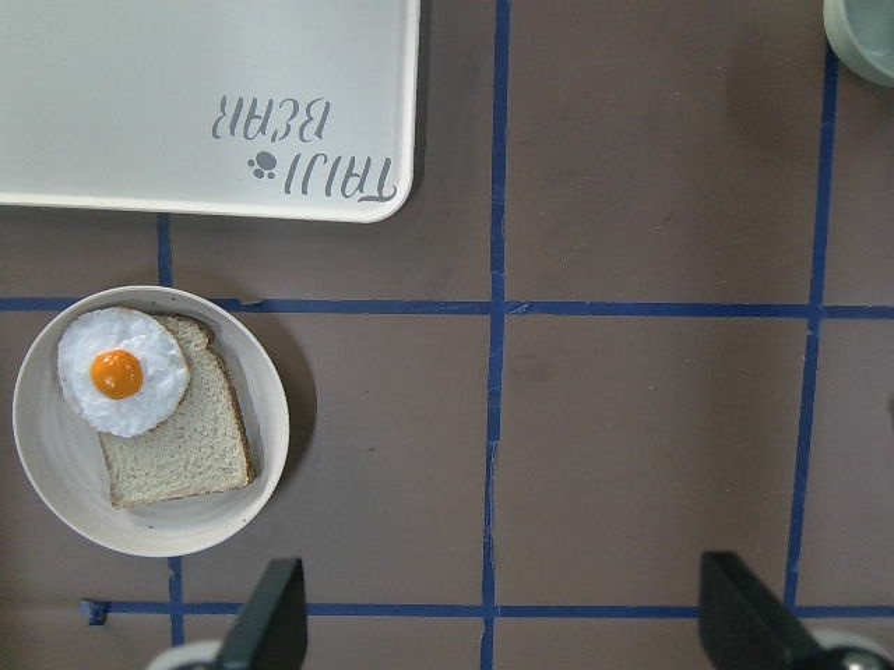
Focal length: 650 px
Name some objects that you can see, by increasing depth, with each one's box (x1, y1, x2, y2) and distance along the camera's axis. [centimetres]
1. fried egg: [57, 307, 190, 437], 44.8 cm
2. white rectangular tray: [0, 0, 420, 222], 46.0 cm
3. bread slice: [99, 315, 256, 508], 46.9 cm
4. white plate: [13, 286, 289, 557], 47.5 cm

